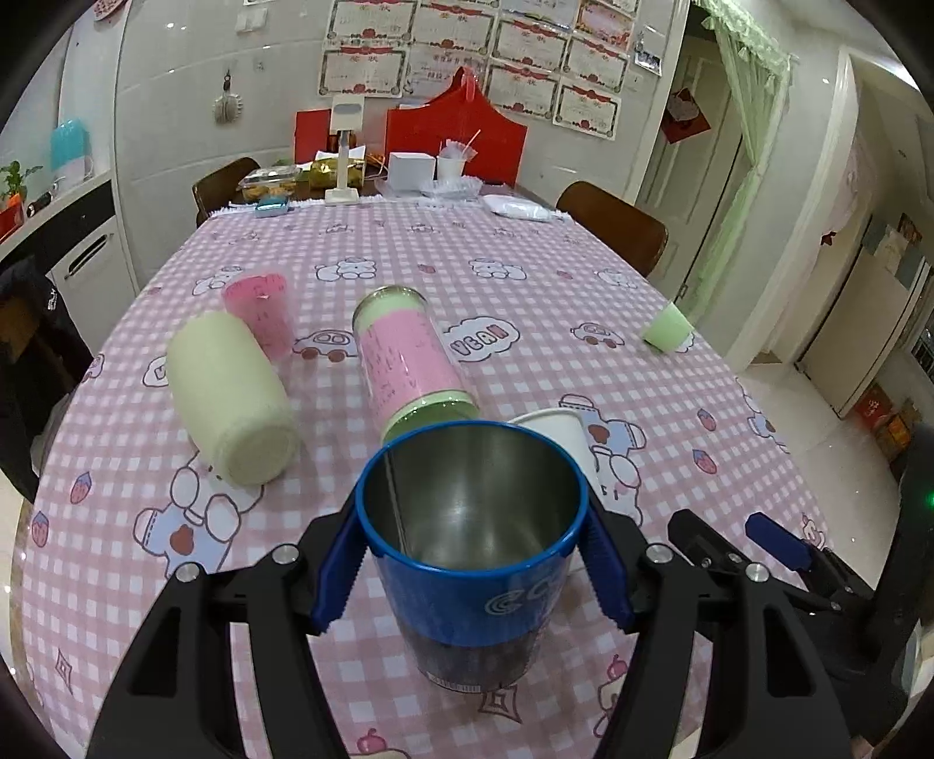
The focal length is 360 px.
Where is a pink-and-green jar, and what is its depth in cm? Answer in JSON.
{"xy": [408, 362], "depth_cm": 21.7}
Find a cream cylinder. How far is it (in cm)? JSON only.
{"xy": [233, 397], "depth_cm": 17.1}
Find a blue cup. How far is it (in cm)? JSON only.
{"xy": [467, 594], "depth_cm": 8.4}
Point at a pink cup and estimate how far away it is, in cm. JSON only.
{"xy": [262, 309], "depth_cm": 24.5}
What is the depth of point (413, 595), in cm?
9.1
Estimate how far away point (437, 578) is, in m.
0.082
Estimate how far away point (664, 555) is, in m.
0.074
